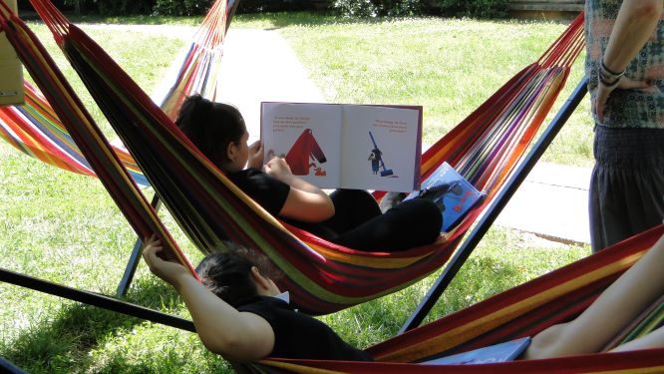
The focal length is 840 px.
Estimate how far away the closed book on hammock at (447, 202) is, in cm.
239.5
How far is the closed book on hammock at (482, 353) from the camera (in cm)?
163.0
